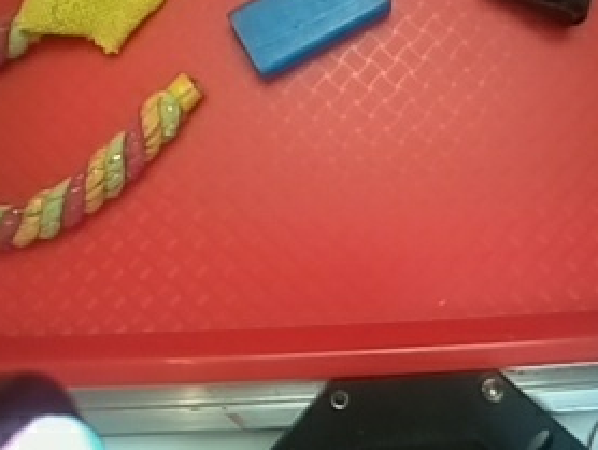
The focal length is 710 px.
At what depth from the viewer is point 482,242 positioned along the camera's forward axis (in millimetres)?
287

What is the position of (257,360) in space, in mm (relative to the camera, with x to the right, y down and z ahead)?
(-16, 51, 275)

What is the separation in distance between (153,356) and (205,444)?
43mm

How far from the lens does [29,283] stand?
0.30m

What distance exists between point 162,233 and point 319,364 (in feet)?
0.28

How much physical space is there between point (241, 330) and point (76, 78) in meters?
0.13

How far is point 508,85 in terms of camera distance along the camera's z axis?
0.29 metres

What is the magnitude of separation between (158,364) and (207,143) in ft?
0.30

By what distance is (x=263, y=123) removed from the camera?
29.6 centimetres

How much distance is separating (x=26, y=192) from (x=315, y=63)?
0.13 meters

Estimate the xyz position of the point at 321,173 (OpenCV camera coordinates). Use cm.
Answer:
(0.9, -2.1, 29.3)

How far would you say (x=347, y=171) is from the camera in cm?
29.2

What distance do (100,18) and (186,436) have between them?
0.567 ft

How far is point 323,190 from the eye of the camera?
29.3cm

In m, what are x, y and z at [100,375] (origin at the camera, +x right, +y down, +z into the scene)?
(-0.076, 0.057, 0.280)

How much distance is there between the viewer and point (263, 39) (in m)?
0.28

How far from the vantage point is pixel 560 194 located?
0.934 feet

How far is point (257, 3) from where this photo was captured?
0.934 ft
